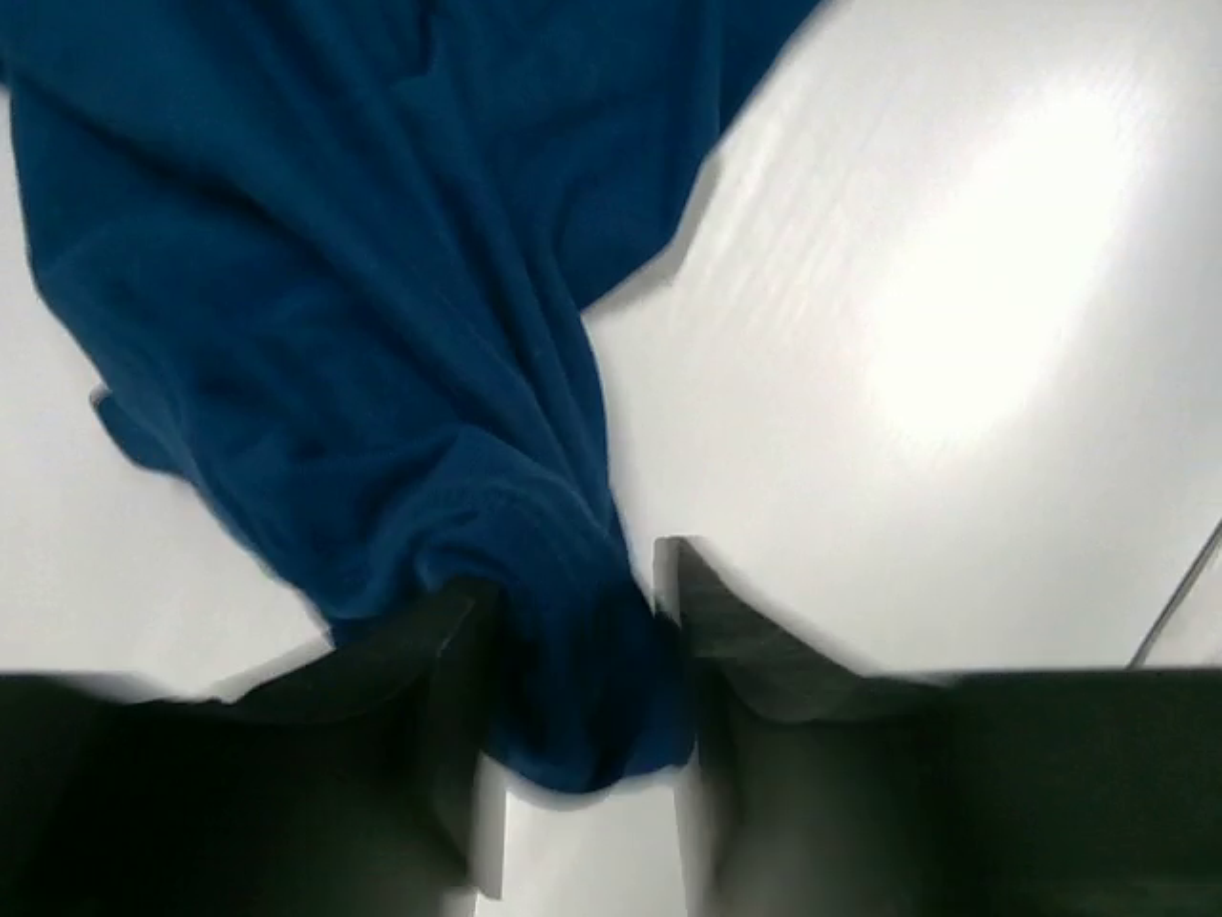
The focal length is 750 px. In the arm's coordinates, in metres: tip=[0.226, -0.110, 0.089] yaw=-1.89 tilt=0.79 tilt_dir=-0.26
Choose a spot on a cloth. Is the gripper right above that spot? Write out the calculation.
Cloth: at (325, 224)
Where the gripper would land: (587, 550)
Error right in the image ≈ -0.070 m
Error up in the image ≈ 0.075 m
Image right, in the arm's axes = (cos(yaw), sin(yaw)) = (cos(-1.89), sin(-1.89)) = (-0.314, -0.949)
Image up, in the arm's axes = (-sin(yaw), cos(yaw)) = (0.949, -0.314)
Move = error right × image right + error up × image up = -0.070 × (-0.314, -0.949) + 0.075 × (0.949, -0.314) = (0.093, 0.043) m
Goal = tip + move = (0.226, -0.110) + (0.093, 0.043) = (0.319, -0.067) m
Distance to move = √(0.093² + 0.043²) = 0.102 m
Lined up (within 0.02 m)? 0.102 ≥ 0.02, so no
